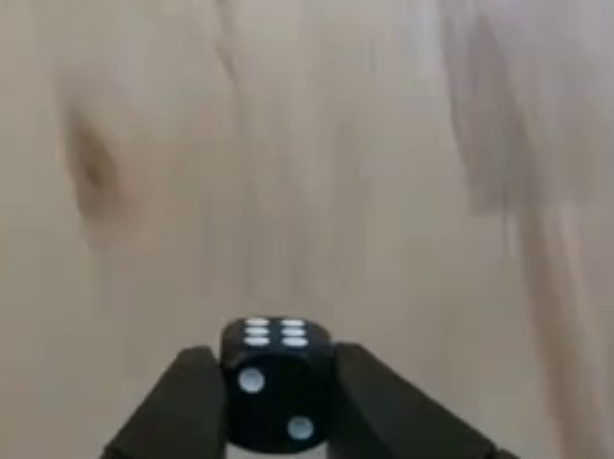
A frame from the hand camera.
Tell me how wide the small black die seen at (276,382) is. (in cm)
1.2cm.

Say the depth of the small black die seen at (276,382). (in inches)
3.5in.

